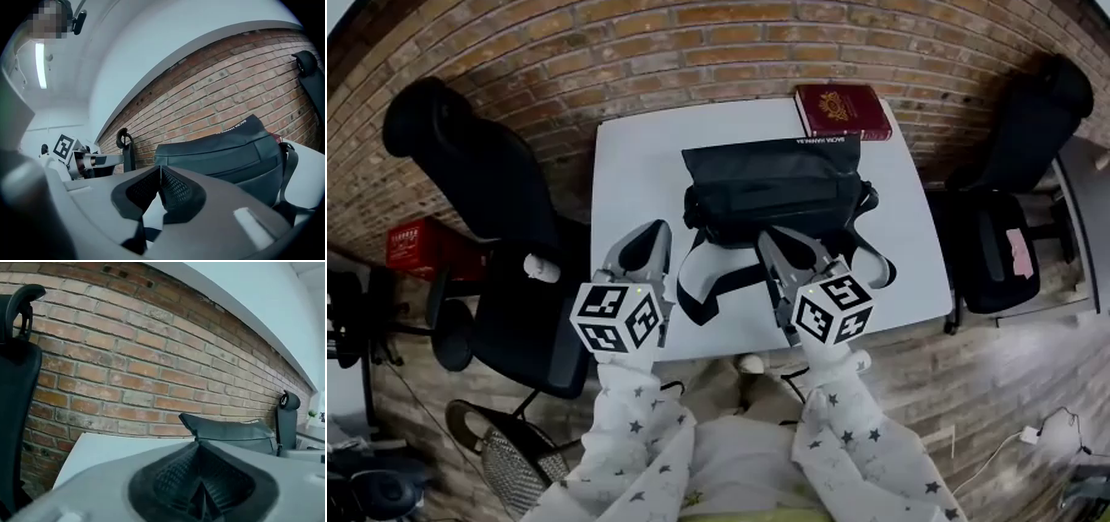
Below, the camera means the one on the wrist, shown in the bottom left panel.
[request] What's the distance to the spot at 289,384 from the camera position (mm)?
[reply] About 820 mm from the camera.
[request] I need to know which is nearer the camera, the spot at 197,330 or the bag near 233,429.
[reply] Should be the bag near 233,429.
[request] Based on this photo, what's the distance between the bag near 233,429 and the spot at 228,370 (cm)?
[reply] Somewhere around 44.8 cm.
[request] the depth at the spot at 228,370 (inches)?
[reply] That's 22.8 in.
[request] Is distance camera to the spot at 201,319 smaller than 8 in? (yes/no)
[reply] no
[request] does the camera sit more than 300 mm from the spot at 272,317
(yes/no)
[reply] yes
